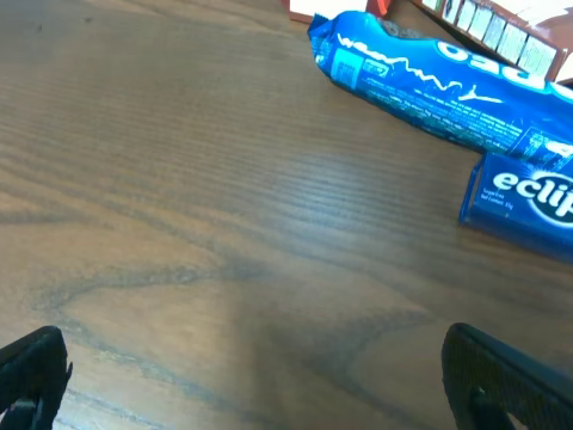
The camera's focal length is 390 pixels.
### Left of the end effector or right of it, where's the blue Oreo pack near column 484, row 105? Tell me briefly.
Right, I think.

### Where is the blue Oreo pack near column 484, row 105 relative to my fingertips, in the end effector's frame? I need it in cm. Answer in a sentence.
The gripper should go 12 cm to the right, 4 cm up and 13 cm forward.

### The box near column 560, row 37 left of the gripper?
no

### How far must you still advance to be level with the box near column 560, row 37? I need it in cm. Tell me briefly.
Approx. 15 cm.

